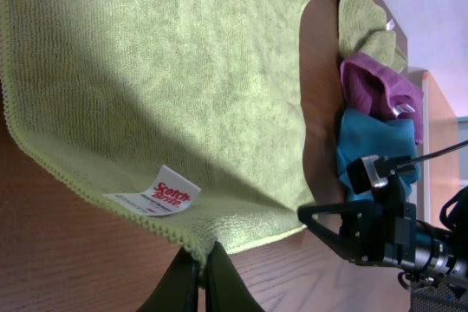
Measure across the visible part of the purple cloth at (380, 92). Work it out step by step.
True size ≈ 13.4 cm
Edges: (341, 71), (421, 115)
Size in pixels = sqrt((421 - 341)^2 + (115 - 71)^2) = 91 px
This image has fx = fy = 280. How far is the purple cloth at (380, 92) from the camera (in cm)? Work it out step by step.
Distance from the camera = focal length * true size / size in pixels = 280 * 13.4 / 91 = 41.2 cm
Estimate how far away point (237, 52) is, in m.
0.250
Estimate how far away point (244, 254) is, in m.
0.271
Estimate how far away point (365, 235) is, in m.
0.299
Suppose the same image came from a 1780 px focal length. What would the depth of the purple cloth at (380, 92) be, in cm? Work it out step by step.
Distance from the camera = focal length * true size / size in pixels = 1780 * 13.4 / 91 = 262.1 cm
